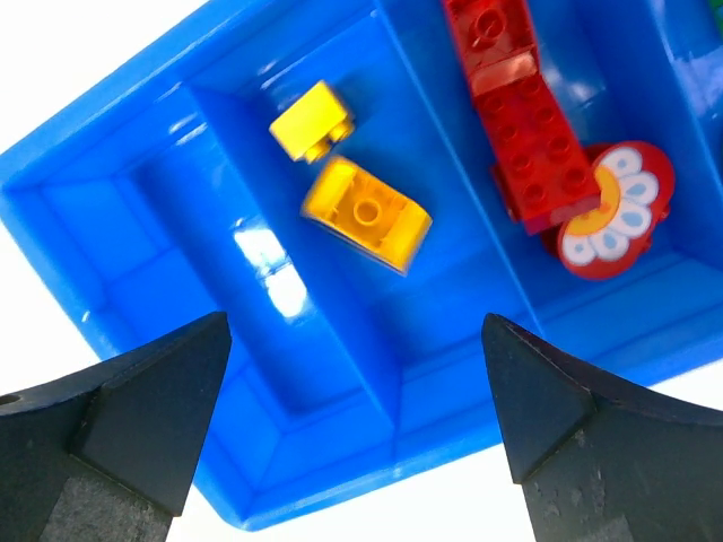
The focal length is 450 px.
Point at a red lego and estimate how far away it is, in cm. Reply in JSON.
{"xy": [543, 174], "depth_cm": 18.3}
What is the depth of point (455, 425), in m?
0.194
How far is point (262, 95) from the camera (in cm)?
22.8
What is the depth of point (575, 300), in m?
0.232
